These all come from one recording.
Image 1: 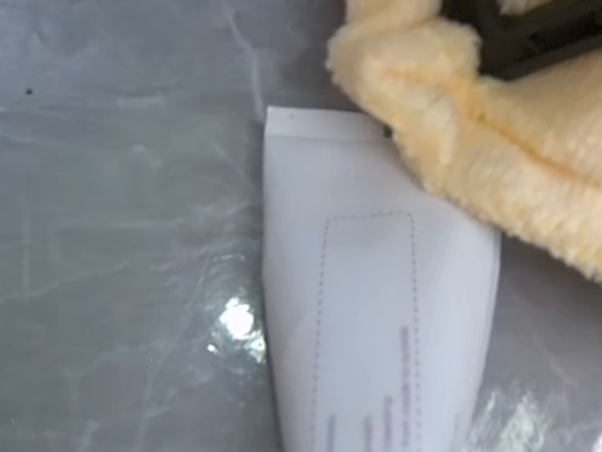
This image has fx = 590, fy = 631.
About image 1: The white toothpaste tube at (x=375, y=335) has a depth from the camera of four inches.
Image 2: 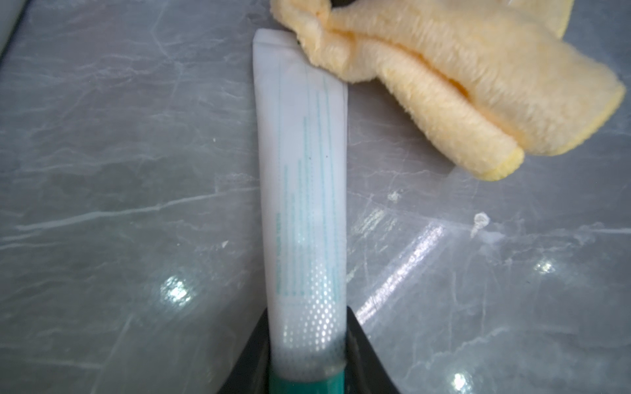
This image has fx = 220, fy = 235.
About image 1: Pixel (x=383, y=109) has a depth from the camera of four inches.
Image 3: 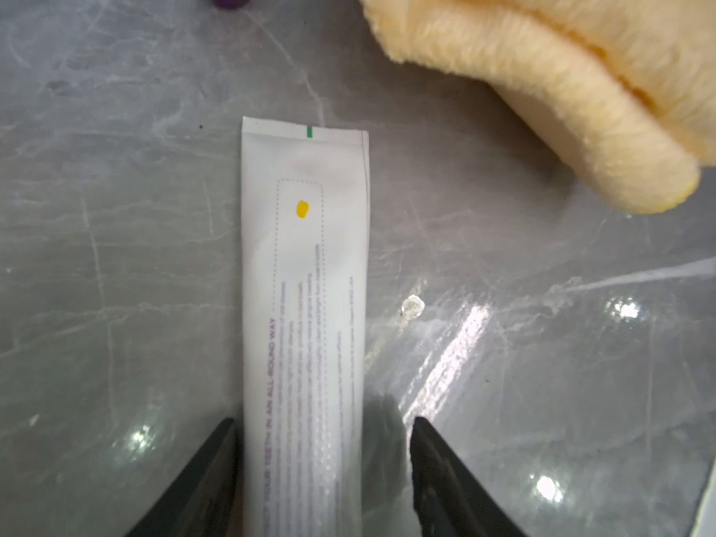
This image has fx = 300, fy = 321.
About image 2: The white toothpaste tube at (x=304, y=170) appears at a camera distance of four inches.
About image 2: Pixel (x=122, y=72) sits four inches from the camera.
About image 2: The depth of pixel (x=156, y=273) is four inches.
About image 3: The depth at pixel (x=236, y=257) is four inches.
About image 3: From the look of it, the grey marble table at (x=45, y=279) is four inches from the camera.
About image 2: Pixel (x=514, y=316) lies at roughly four inches from the camera.
